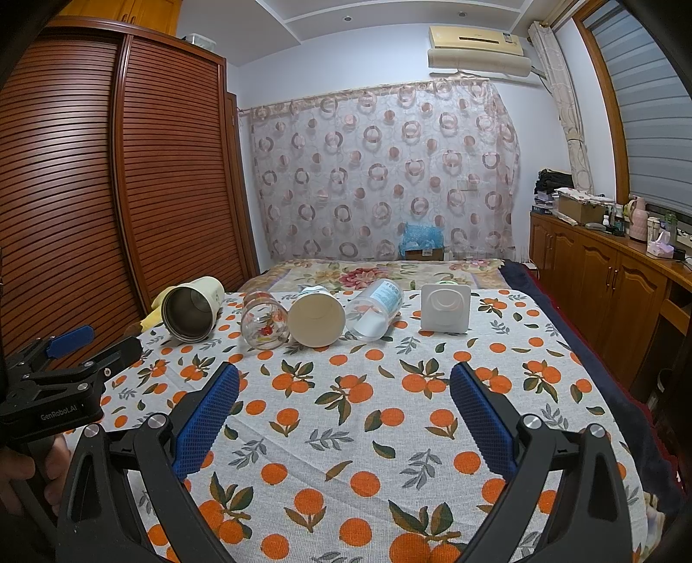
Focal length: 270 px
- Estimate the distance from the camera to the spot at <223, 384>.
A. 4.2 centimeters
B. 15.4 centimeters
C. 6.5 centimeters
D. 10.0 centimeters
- D. 10.0 centimeters
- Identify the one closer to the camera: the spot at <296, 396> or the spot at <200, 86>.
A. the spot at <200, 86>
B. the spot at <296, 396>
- B. the spot at <296, 396>
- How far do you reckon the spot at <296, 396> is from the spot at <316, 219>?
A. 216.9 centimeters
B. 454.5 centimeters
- A. 216.9 centimeters
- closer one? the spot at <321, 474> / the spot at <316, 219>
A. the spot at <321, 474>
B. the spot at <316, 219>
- A. the spot at <321, 474>
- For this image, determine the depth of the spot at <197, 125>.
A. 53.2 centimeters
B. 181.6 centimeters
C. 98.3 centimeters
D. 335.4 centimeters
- C. 98.3 centimeters
